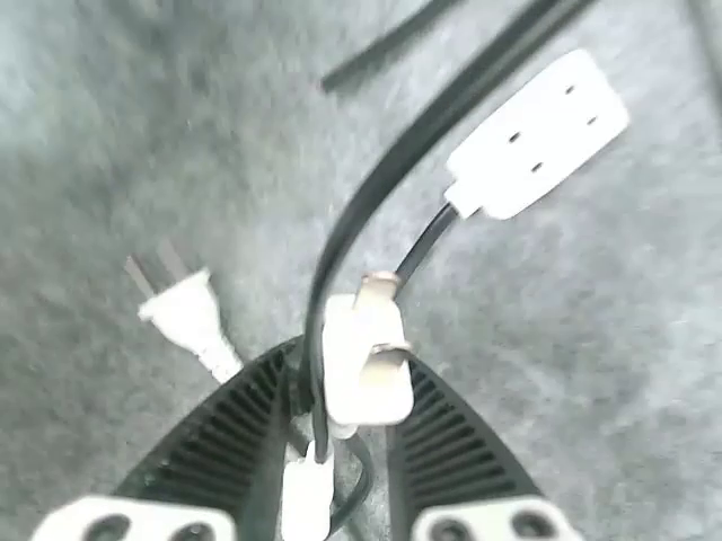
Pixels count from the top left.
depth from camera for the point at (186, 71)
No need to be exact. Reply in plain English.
Along the camera's viewing axis, the point at (186, 71) is 18 cm out.

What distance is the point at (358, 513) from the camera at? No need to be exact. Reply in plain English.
The distance from the camera to the point at (358, 513) is 21 cm.

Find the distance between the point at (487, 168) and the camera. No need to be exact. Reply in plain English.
From the viewpoint of this photo, the point at (487, 168) is 19 cm away.

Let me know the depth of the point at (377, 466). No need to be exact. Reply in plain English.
Relative to the camera, the point at (377, 466) sits at a depth of 21 cm.

